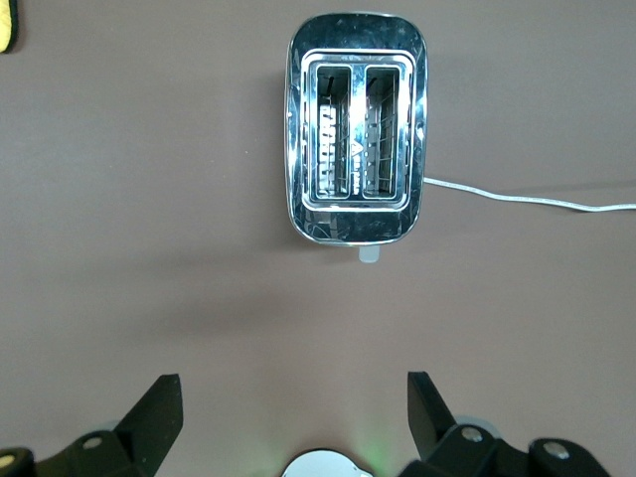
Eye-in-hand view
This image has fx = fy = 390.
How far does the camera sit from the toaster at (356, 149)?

Close to 16.6 in.

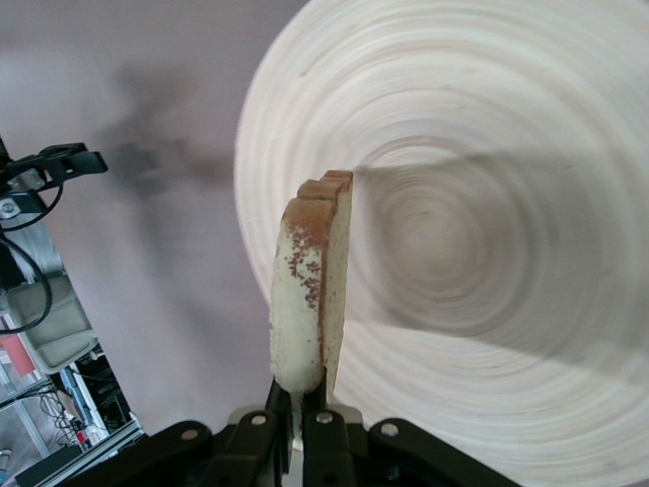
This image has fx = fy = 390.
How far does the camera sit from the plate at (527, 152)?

Close to 7.2 in.

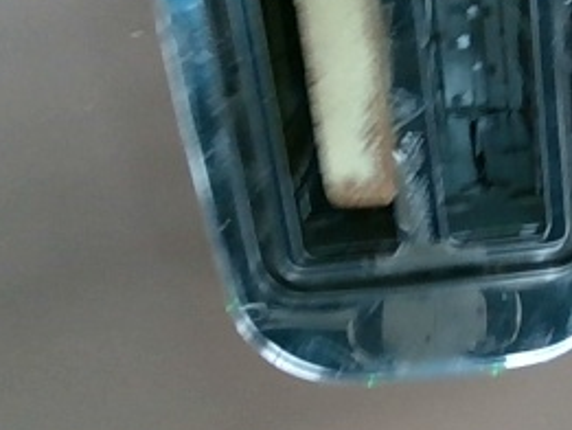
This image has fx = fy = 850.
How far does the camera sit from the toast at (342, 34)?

Close to 10.7 in.

